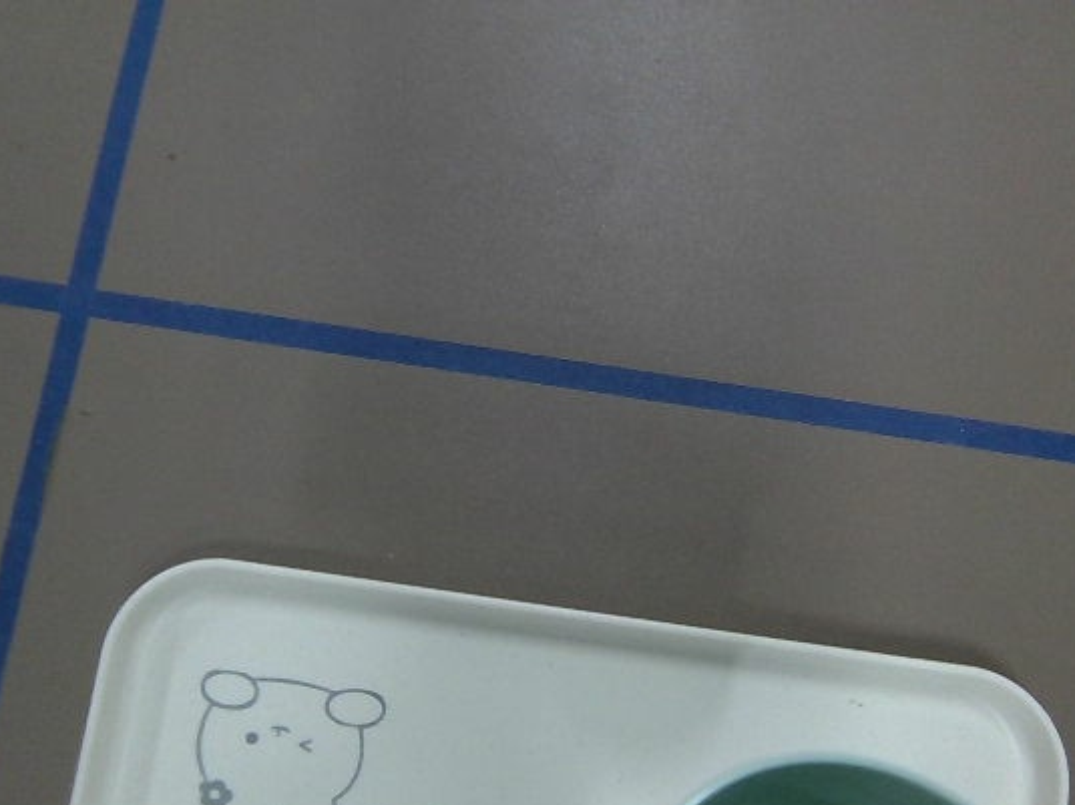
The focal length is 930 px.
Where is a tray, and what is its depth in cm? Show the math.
Location: (334, 767)
Endpoints: (81, 761), (1063, 761)
Size in pixels = 1063 - 81 = 982 px
Physical size: about 31.6 cm
Distance from the camera = focal length * physical size / size in pixels = 930 * 31.6 / 982 = 29.9 cm
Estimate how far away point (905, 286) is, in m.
0.327
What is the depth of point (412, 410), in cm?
31.8
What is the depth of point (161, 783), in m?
0.298
